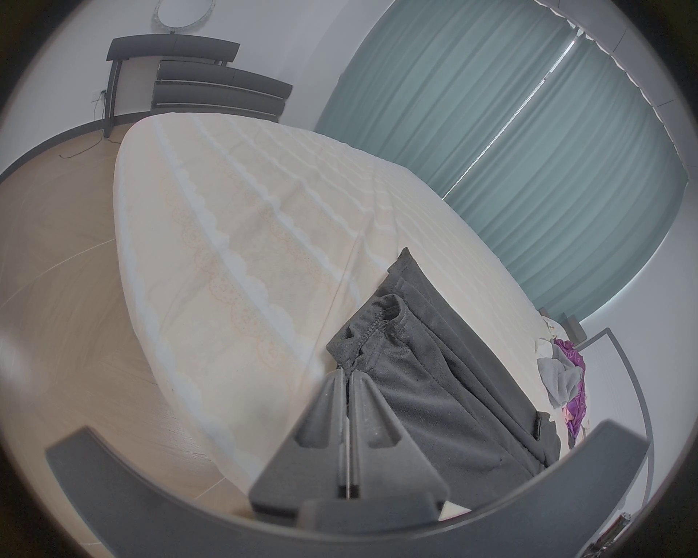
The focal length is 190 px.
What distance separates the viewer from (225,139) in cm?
23.6

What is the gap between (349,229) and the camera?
0.247 m

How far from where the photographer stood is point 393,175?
28.11 inches

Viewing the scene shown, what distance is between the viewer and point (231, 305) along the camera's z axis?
115 mm

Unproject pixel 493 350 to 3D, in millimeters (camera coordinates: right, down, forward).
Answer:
(257, 127, 269)

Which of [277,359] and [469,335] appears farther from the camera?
[469,335]

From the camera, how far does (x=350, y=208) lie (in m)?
0.287

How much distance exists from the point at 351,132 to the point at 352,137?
0.211ft

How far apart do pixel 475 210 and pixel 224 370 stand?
5.849 ft

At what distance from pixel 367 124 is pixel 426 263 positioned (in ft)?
6.829

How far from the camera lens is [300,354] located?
0.121 m

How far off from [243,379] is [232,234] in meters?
0.118

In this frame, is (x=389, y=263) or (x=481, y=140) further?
(x=481, y=140)

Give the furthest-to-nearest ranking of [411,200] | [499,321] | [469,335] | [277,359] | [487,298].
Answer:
[411,200] → [487,298] → [499,321] → [469,335] → [277,359]

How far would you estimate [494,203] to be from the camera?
1216 mm

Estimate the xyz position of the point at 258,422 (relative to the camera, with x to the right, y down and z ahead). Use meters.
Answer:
(-0.051, 0.082, 0.085)

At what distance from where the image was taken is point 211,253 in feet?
0.414

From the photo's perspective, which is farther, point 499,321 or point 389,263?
point 499,321

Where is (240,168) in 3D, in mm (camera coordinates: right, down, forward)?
(-143, -147, 207)

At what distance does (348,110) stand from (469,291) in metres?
2.370

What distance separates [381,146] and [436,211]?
4.675ft

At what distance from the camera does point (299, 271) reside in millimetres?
162

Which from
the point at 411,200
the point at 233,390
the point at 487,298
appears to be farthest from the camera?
the point at 411,200
